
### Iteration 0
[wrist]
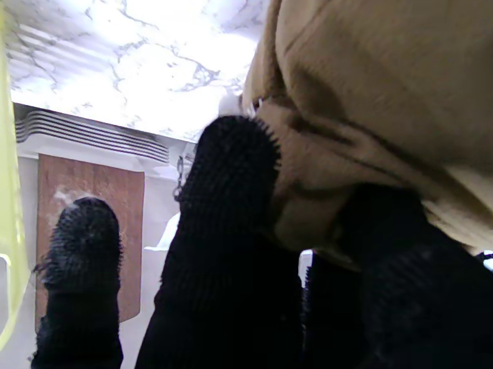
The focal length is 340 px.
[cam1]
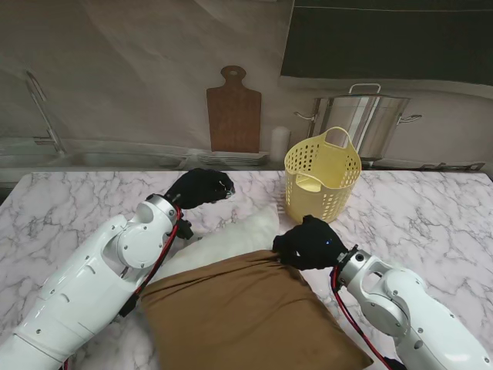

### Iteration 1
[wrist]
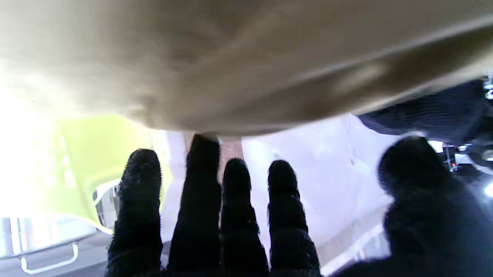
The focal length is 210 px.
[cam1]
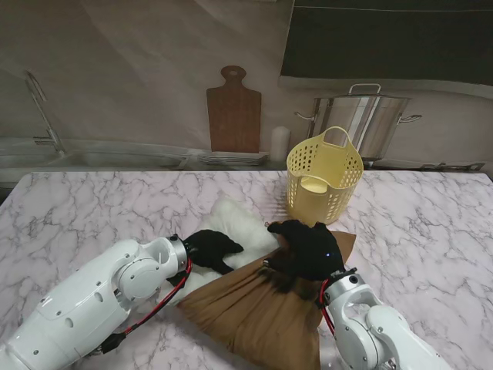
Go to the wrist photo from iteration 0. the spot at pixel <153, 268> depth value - 56.3 centimeters
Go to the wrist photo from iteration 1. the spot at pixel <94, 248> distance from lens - 41.8 centimeters
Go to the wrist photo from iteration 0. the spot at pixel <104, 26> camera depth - 25.1 centimeters
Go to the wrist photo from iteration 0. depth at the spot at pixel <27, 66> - 31.5 centimeters
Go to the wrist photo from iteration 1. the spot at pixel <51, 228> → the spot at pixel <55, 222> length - 1.1 centimeters
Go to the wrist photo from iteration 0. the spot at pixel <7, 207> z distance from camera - 20.9 centimeters
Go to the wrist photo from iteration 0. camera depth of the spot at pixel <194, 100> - 40.2 centimeters
